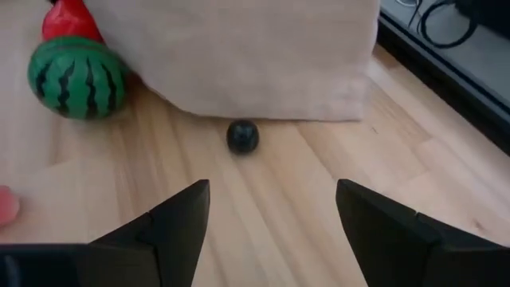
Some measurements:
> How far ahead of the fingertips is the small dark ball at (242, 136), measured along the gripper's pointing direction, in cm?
Around 8.4 centimeters forward.
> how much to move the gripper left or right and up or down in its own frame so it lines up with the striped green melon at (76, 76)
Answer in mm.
Shift 131 millimeters to the left and 38 millimeters up.
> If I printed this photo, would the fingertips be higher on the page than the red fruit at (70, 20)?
No.
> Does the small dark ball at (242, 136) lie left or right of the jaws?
Hmm, left.
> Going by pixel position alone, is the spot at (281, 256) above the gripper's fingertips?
No.
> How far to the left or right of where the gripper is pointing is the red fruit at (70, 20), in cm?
Something like 15.7 centimeters to the left.
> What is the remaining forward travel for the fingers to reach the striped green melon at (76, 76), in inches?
Approximately 3.3 inches.
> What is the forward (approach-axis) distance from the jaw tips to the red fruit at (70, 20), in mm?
130 millimeters in the pointing direction.
